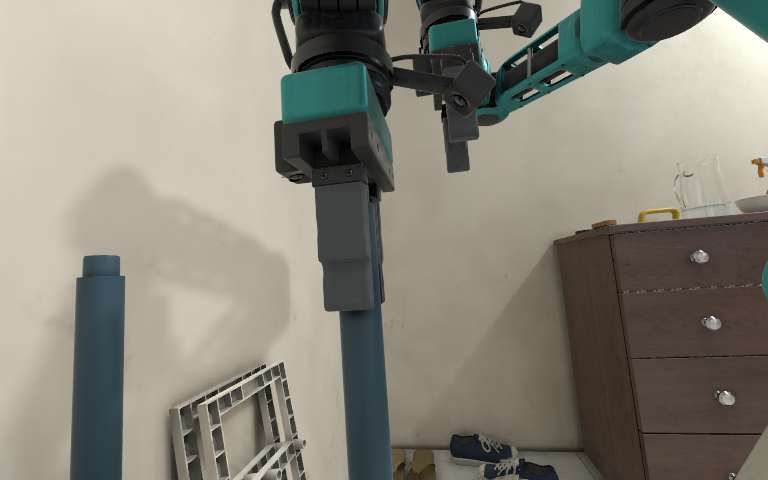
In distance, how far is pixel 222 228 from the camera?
0.493 metres

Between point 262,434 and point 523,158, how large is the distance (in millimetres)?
1346

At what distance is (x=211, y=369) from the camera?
0.443 m

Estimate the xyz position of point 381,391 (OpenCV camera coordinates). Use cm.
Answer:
(-0.1, 9.0, 19.3)

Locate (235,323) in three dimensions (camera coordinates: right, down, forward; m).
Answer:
(-0.231, 0.130, 0.503)

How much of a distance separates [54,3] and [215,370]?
43.0 cm

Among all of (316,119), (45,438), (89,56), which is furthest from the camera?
(89,56)

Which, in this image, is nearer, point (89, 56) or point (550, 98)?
point (89, 56)

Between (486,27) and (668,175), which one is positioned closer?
(486,27)

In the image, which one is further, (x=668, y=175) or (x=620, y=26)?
(x=668, y=175)

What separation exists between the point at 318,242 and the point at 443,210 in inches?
50.42

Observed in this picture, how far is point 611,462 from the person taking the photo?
1025 millimetres

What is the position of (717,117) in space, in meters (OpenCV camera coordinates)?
(1.313, -0.482, 1.275)

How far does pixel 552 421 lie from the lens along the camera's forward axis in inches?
50.09

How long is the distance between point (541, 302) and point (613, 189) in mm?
543

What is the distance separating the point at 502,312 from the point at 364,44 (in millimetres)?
1321

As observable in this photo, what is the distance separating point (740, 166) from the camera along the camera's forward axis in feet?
4.085

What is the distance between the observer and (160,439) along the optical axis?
0.357 meters

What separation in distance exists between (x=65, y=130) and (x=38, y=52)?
64 mm

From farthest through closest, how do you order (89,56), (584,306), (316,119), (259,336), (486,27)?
(584,306) > (259,336) > (486,27) > (89,56) > (316,119)

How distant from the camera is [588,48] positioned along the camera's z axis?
0.437m

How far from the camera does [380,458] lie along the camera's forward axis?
0.187 m

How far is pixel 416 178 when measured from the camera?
1.460 m
